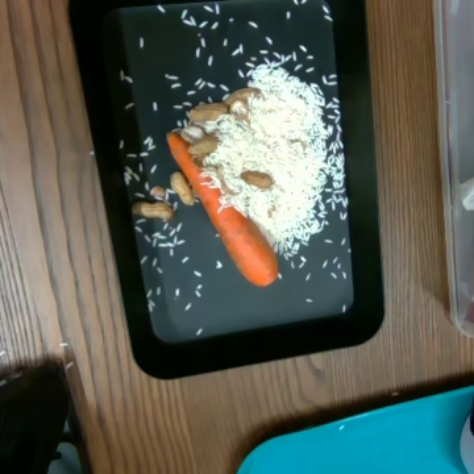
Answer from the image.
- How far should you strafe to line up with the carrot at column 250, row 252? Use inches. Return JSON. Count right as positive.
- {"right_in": -0.6}
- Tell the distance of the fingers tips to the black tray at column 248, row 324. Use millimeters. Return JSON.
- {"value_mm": 253}
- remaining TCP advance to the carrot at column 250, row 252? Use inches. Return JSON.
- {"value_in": 8.0}
